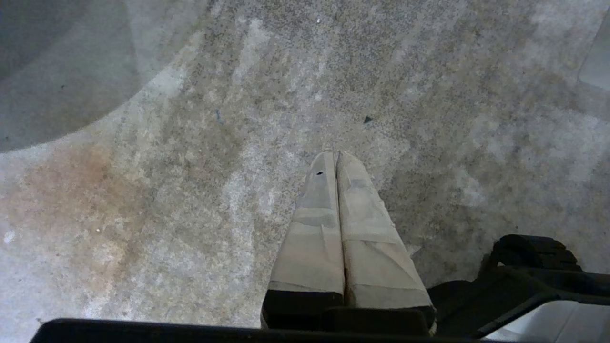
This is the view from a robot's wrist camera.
From the carpet at pixel (190, 143) to the spot at (179, 102) it is 70 mm.
The distance between the lens and the spot at (489, 221) is 523 mm.
The range from the camera to the carpet at pixel (190, 143) is 522 mm.
The distance between the lens and the spot at (486, 163) is 510 mm.
The spot at (415, 250) appears at a camera distance of 535 mm.
Seen from the camera, the spot at (199, 268) lies at a depth of 554 mm.
